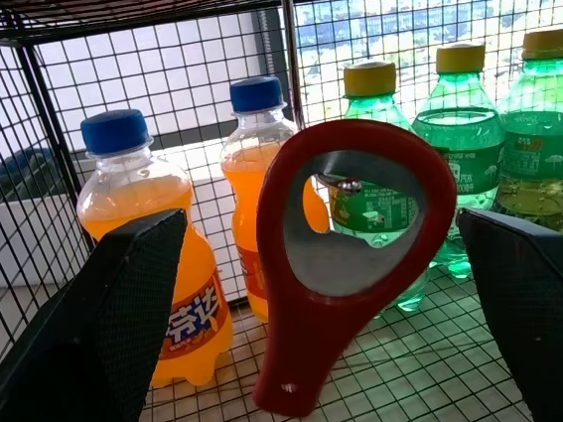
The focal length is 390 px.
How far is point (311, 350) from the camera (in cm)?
9.7
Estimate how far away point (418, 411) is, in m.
0.209
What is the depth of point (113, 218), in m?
0.190
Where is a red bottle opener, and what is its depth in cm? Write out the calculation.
Position in the image: (304, 338)
Edge pixels: (258, 208), (383, 307)
Apparent span = √((383 − 258)² + (307 − 208)²) = 159 px
Actual span ≈ 3.8 cm
Distance from the camera = focal length × actual span / apparent span = 390 × 3.8 / 159 = 9.3 cm
